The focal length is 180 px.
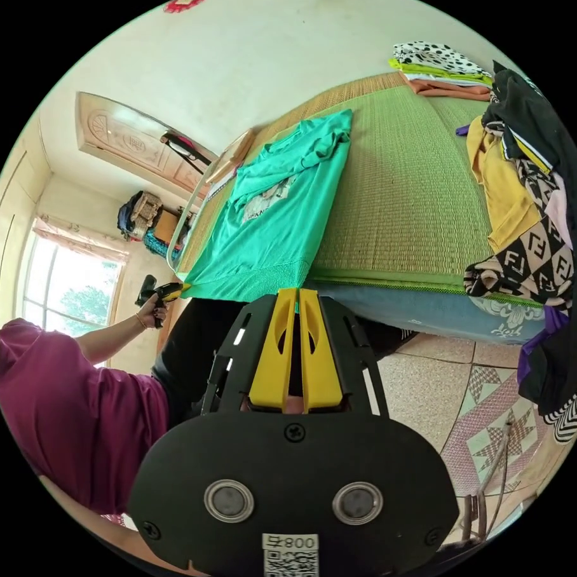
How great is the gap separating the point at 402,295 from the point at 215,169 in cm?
139.6

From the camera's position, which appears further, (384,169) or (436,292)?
(384,169)

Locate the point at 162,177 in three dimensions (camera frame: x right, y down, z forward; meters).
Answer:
(-1.573, -1.389, 1.657)

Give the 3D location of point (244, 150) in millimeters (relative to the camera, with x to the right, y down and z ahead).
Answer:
(-270, -835, 884)

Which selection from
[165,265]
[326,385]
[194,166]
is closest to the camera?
[326,385]

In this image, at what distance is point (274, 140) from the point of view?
701 mm

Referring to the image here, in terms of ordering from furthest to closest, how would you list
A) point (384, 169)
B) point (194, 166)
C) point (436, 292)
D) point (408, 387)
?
point (194, 166)
point (408, 387)
point (384, 169)
point (436, 292)

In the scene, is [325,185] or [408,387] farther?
[408,387]

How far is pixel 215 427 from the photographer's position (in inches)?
1.71

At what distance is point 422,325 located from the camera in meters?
0.25

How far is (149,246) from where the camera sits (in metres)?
2.36

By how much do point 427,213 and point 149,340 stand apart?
3766 mm

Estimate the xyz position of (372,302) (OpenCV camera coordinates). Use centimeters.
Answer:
(13.4, 2.2, 26.5)

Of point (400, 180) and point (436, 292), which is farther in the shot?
point (400, 180)

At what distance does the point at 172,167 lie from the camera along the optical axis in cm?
144.9

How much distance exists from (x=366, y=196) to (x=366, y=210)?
3.9 cm

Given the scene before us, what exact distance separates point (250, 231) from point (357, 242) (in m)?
0.31

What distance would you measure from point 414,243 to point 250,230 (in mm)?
409

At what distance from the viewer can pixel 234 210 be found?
658mm

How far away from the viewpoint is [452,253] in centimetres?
17.4

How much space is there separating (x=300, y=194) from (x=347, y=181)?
0.12 meters

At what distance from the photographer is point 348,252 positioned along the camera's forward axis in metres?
0.29

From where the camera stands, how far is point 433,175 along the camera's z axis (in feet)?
0.70
